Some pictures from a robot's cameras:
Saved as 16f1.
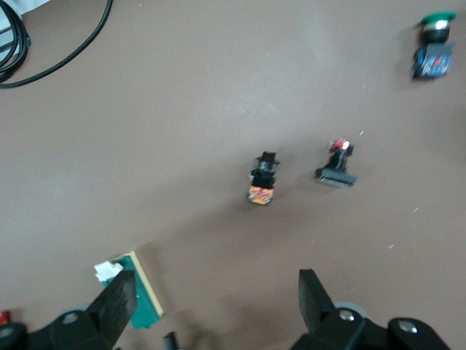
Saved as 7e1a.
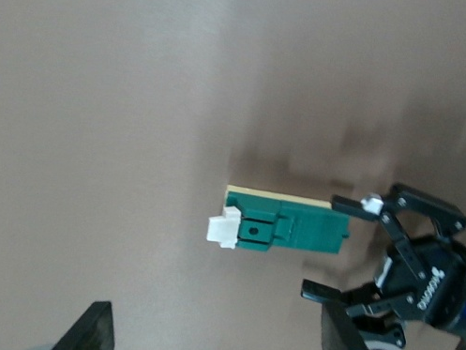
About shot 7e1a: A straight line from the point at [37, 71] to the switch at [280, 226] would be 27 centimetres long.
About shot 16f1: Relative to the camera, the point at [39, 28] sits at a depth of 43 centimetres.
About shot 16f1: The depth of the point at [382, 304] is 45 centimetres.
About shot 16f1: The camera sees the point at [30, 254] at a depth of 48 centimetres.
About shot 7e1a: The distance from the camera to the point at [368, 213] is 30 centimetres.
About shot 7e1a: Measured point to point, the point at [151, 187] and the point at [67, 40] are 15 centimetres apart.
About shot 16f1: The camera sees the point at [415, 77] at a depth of 40 centimetres.
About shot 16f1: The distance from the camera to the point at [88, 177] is 45 centimetres.
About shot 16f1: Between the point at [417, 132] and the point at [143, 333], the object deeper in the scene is the point at [143, 333].
